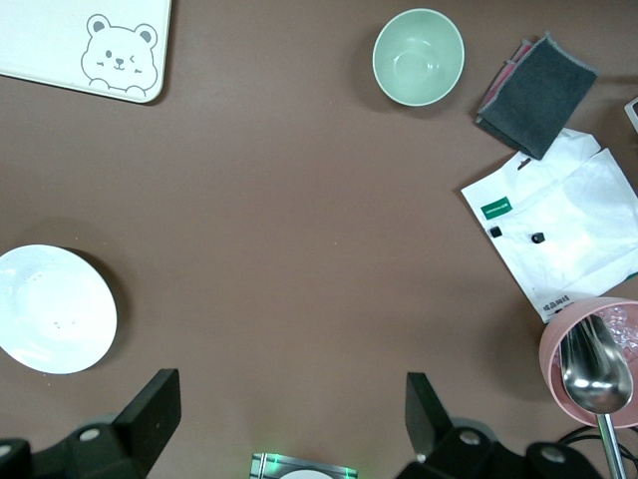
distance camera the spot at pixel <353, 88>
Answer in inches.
22.2in
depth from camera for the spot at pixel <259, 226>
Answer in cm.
61.5cm
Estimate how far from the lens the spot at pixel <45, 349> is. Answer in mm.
659mm
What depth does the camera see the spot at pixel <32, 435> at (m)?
0.720m
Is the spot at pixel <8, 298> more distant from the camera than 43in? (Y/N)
N
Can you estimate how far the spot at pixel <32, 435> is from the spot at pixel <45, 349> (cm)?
20.1cm
